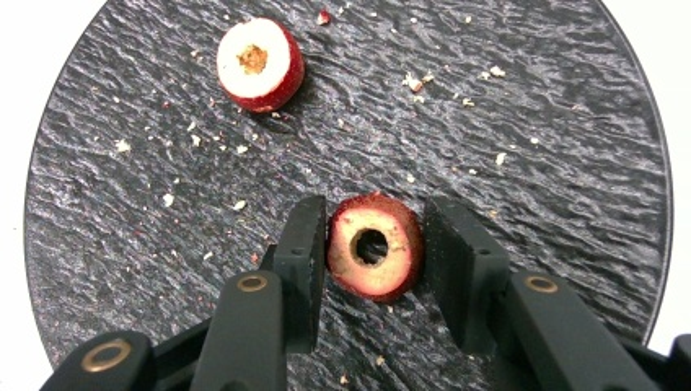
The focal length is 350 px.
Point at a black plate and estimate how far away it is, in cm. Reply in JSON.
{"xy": [528, 123], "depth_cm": 10.4}
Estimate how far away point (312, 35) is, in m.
0.127
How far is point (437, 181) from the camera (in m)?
0.113
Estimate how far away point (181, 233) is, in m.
0.133
